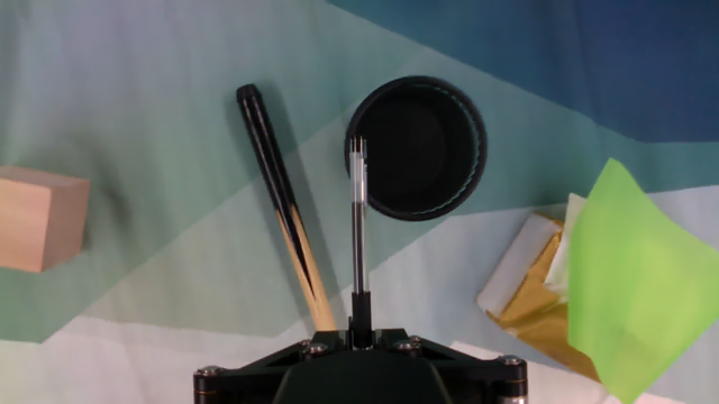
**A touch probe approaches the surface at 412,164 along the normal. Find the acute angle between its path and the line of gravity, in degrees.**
3

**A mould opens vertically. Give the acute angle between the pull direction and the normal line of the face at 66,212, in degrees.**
89

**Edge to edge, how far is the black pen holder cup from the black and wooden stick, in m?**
0.047

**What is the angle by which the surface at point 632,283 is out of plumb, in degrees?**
68

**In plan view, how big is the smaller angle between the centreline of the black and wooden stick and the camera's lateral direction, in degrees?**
73

